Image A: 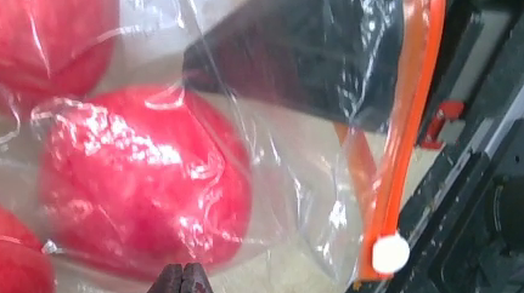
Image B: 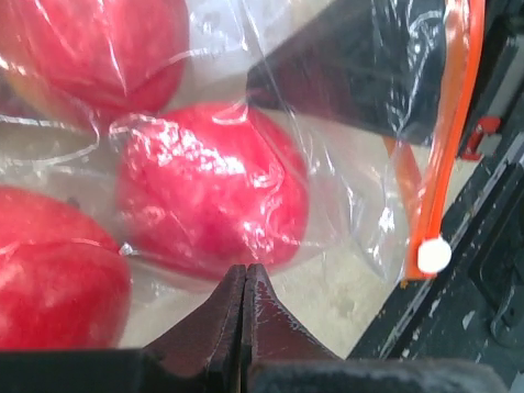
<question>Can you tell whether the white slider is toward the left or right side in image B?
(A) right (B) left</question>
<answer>A</answer>
